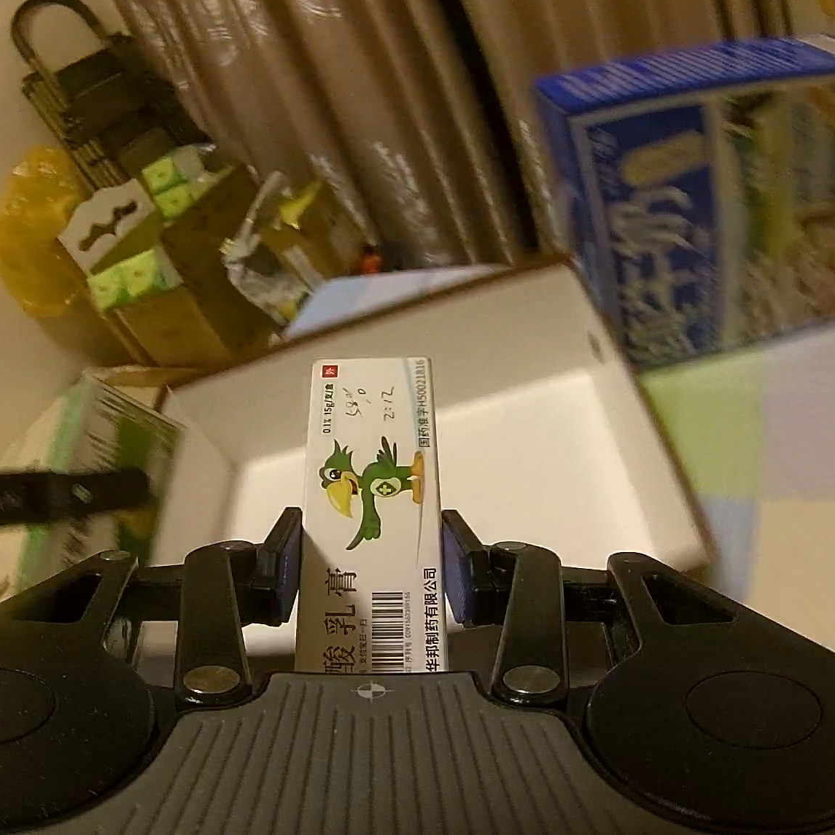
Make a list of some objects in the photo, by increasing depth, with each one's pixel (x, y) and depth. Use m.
white open box: [547, 437], 0.395 m
brown cardboard box: [310, 233], 1.065 m
green tissue pack: [144, 275], 1.078 m
green tissue pack: [177, 180], 1.300 m

